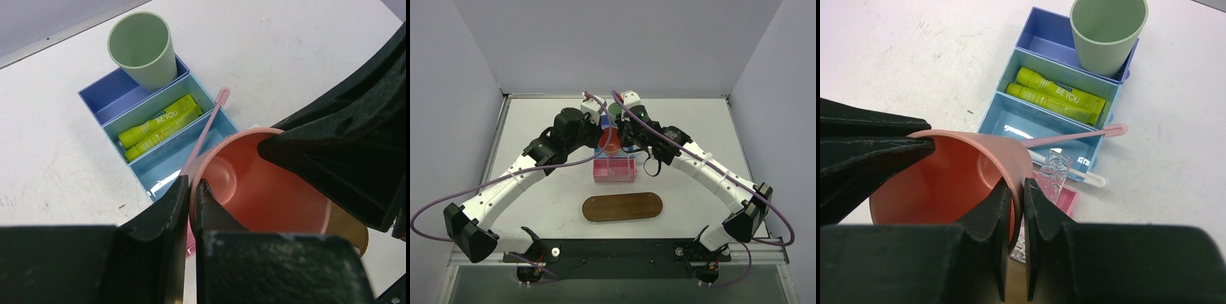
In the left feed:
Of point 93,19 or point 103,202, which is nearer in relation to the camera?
point 103,202

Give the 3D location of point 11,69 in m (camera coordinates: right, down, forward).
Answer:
(-0.367, -0.165, 0.476)

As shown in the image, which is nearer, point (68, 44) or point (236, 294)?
point (236, 294)

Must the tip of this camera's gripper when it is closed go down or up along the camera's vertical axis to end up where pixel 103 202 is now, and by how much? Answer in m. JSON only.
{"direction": "down", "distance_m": 0.063}

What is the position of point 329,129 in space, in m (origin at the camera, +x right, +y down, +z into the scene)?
(0.054, -0.011, 0.104)

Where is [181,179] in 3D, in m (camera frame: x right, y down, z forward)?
(-0.011, 0.014, 0.137)

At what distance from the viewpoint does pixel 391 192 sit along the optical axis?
0.107 metres

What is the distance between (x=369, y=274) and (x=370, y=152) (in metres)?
0.409

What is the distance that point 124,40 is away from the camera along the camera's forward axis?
0.362 meters

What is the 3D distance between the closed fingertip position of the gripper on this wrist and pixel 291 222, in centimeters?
7.3

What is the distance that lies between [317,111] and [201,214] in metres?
0.080

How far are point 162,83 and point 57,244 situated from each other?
14.89 inches

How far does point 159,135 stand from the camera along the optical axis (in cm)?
41.6

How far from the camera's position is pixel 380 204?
0.372 feet

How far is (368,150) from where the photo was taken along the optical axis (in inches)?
4.14

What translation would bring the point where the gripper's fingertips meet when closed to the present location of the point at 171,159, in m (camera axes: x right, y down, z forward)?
(-0.047, -0.009, 0.285)

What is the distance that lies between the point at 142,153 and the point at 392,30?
59.7 cm

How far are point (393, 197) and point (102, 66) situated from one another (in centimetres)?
50.8

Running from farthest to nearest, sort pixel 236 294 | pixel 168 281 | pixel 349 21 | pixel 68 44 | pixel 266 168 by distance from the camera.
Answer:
1. pixel 349 21
2. pixel 68 44
3. pixel 266 168
4. pixel 168 281
5. pixel 236 294

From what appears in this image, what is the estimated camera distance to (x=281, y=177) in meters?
0.182

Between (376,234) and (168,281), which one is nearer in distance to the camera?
(168,281)

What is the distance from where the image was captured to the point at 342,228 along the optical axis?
15.55 inches

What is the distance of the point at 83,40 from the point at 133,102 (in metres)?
0.180

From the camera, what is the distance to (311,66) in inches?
19.92

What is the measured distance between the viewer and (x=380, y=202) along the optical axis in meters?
0.113

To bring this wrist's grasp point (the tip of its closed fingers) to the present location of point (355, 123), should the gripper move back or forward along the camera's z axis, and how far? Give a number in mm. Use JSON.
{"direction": "back", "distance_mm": 59}

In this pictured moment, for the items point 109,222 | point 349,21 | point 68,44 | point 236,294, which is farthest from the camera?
point 349,21
